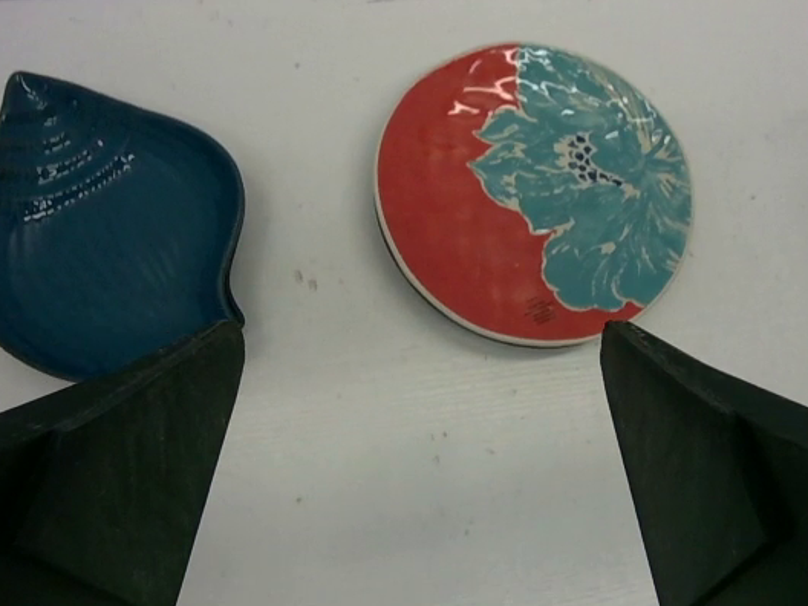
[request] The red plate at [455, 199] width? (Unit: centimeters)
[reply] About 21 centimeters
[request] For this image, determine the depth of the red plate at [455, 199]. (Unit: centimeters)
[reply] About 39 centimeters
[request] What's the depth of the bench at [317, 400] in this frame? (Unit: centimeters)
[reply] About 37 centimeters
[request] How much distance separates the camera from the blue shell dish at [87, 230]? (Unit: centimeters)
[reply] About 34 centimeters
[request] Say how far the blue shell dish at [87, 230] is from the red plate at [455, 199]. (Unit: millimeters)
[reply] About 220 millimeters
